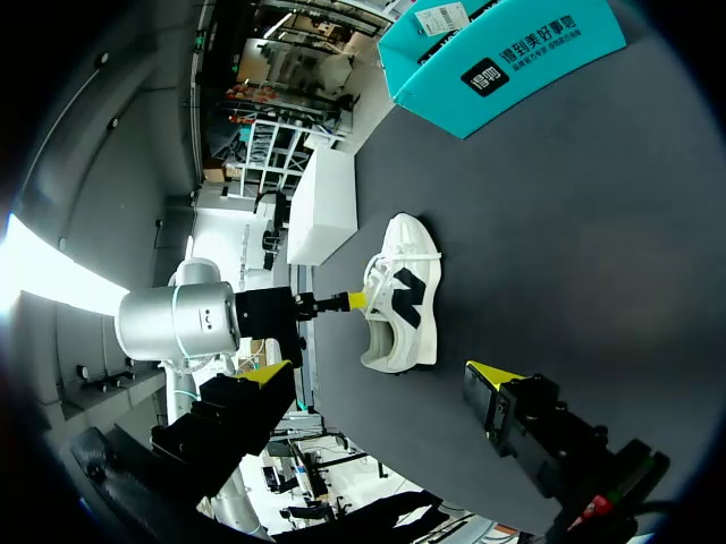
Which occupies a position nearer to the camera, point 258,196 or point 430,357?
point 430,357

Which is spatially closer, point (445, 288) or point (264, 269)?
point (445, 288)

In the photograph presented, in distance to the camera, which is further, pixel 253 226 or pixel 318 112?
pixel 253 226

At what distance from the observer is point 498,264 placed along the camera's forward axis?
12.07 inches

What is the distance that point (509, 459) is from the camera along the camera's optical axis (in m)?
0.237

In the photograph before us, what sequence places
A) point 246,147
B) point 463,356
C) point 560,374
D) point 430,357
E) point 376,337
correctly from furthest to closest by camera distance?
point 246,147 > point 376,337 > point 430,357 > point 463,356 > point 560,374

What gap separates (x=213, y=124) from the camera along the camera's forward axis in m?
2.275

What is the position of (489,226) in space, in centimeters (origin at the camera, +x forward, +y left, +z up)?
(32.2, -16.2, 7.9)

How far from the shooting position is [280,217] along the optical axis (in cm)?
345.1

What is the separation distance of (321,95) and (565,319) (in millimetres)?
4902

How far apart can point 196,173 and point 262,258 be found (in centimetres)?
257.8

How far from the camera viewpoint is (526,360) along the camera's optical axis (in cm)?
25.5

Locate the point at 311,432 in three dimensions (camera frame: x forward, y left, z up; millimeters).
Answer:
(1857, 652, -1458)

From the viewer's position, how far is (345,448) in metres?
1.738

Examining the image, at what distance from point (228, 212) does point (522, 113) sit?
5315 mm

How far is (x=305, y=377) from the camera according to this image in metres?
1.286

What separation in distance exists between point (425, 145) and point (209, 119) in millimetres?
3789

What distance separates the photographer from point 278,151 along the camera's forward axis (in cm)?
360.6

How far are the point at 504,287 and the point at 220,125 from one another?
3.907 meters

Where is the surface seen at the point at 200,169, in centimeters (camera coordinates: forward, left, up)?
(356.8, 380.1, 232.1)

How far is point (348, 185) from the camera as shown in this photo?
28.10 inches

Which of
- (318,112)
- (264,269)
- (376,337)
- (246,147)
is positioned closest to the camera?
(376,337)

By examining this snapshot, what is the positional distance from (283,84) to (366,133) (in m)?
1.936
